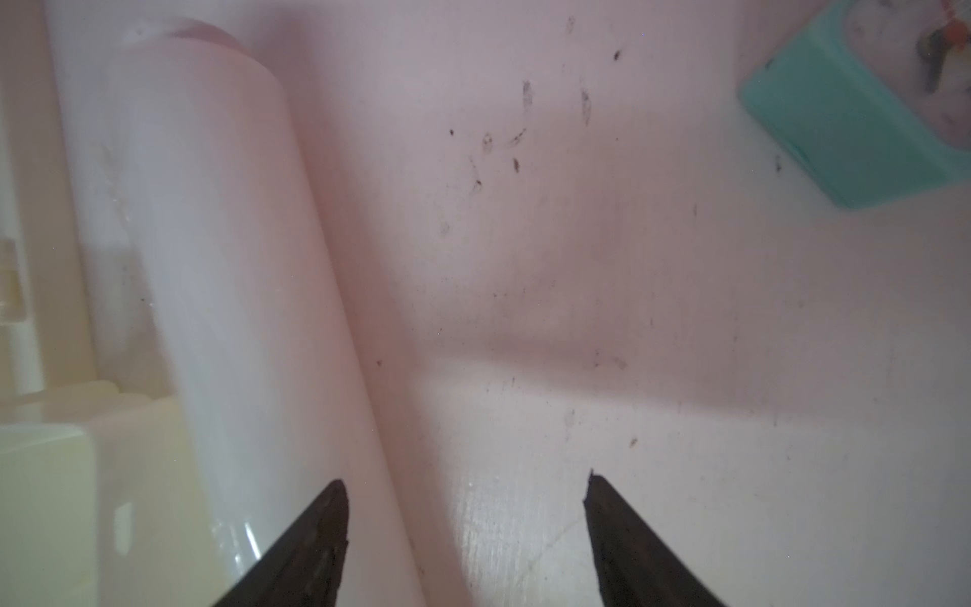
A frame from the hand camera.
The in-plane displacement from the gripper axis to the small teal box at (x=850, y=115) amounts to 117 millimetres right and 89 millimetres up.
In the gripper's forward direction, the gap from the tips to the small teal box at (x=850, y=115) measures 57 millimetres.
